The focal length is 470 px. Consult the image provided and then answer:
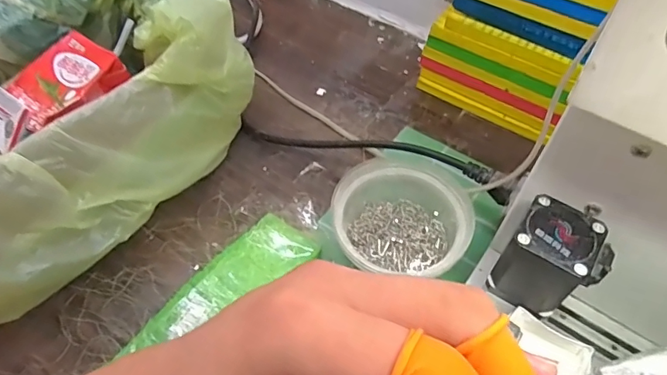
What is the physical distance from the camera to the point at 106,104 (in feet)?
1.031

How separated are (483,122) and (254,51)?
254mm

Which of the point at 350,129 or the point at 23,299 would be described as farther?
the point at 350,129

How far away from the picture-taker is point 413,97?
1.566 feet

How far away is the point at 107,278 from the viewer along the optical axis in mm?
351

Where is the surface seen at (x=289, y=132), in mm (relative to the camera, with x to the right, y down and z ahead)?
(-41, -52, 442)

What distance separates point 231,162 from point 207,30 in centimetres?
12.6

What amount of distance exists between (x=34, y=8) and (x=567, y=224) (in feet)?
1.333

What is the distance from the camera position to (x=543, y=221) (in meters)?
0.256

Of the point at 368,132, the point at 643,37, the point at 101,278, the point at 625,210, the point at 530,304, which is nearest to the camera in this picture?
the point at 643,37

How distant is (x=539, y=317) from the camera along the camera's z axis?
27.8 centimetres

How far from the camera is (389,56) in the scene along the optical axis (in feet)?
1.687

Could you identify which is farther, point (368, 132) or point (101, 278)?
point (368, 132)

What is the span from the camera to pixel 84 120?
1.003 feet

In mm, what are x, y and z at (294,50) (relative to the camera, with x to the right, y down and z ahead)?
(-43, -151, 519)

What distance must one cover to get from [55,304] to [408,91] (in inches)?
14.32

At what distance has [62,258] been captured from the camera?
318 mm

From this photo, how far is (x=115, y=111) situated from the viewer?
31.7 centimetres

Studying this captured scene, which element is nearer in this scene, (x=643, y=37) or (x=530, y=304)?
(x=643, y=37)

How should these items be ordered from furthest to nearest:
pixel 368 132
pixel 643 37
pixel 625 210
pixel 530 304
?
pixel 368 132, pixel 625 210, pixel 530 304, pixel 643 37

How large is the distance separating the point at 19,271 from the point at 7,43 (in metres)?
0.179

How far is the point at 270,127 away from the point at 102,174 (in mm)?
162

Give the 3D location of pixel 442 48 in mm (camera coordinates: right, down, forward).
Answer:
(103, -131, 440)
